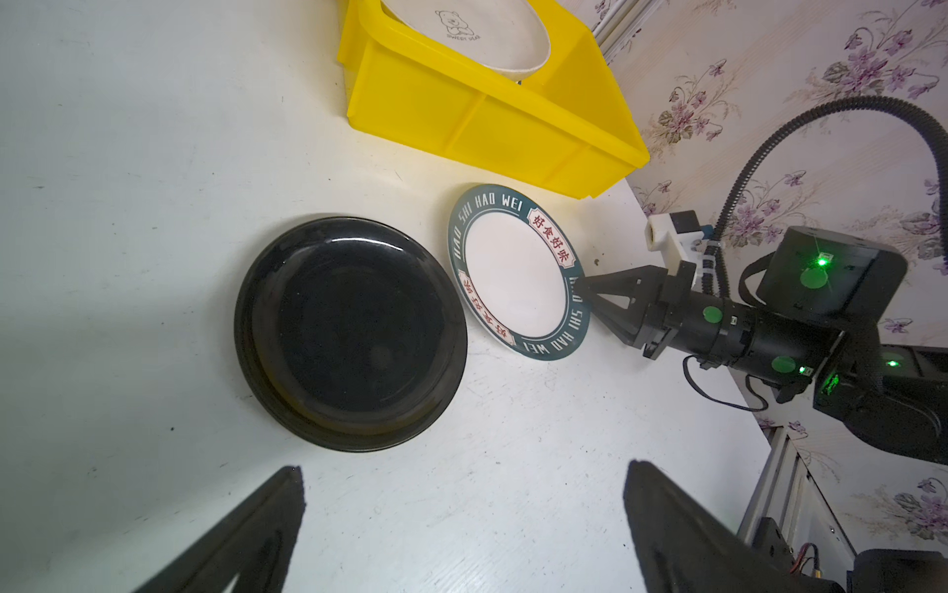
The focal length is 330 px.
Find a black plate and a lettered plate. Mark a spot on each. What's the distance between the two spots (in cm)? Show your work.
Black plate: pixel (350, 330), depth ≈ 22.4 cm
Lettered plate: pixel (515, 264), depth ≈ 34.3 cm
Difference across the image ≈ 13.7 cm
Depth difference = 34.3 − 22.4 = 11.9 cm
Straight-line distance = √(difference across the image² + depth difference²) = √(13.7² + 11.9²) = 18.1 cm
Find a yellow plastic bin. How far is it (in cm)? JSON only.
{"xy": [551, 130], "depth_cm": 34.2}
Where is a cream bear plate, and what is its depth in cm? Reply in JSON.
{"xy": [495, 31], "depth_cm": 36.6}
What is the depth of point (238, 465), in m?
0.172
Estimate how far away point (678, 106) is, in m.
0.609
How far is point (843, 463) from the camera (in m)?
0.527
